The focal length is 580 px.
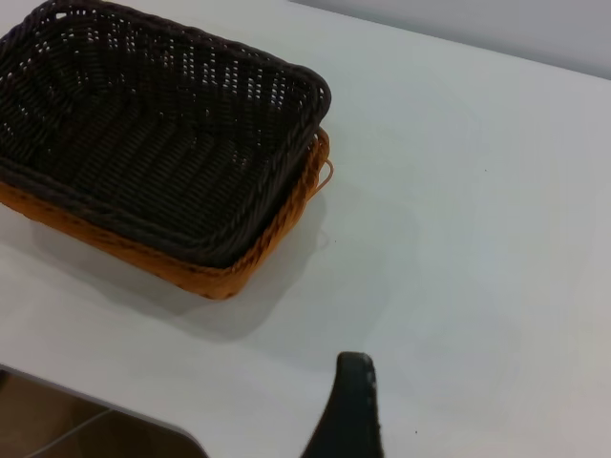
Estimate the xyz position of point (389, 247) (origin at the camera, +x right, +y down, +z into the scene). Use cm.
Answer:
(8.4, 1.3, 54.4)

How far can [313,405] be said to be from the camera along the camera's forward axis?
1.519 ft

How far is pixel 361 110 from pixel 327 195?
122 mm

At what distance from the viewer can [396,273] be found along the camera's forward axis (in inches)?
20.86

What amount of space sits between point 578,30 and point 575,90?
6.6 cm

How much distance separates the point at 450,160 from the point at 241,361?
30.0 centimetres

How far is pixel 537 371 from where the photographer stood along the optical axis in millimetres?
486

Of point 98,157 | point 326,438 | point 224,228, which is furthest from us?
point 98,157

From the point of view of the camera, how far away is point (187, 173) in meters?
0.575

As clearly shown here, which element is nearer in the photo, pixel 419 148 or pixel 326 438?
pixel 326 438

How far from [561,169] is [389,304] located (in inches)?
9.83

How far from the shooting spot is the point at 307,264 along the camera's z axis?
1.741 feet

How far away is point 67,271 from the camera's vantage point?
1.694ft

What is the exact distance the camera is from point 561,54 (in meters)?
0.685

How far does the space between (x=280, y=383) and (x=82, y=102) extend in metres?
0.366

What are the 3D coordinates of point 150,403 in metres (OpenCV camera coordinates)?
(-0.117, 0.133, 0.458)

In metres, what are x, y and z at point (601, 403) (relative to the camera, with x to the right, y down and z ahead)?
(0.061, 0.034, 0.119)

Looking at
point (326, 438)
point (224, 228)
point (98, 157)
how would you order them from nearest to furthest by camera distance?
point (326, 438)
point (224, 228)
point (98, 157)

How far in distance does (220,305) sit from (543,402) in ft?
0.911

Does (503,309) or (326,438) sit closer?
(326,438)

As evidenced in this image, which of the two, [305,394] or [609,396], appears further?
[305,394]

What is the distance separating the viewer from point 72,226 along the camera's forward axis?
0.482 m

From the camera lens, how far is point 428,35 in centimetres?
70.9
